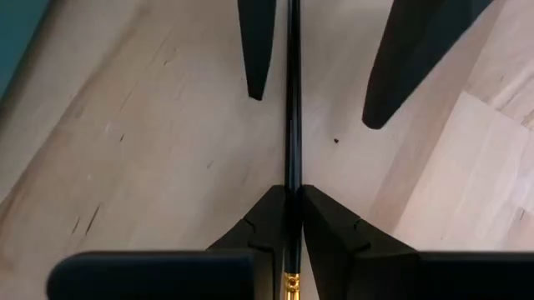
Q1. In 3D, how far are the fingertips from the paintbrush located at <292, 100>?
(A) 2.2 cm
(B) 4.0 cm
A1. (B) 4.0 cm

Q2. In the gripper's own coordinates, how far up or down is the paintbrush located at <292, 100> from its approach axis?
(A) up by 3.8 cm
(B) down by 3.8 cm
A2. (A) up by 3.8 cm

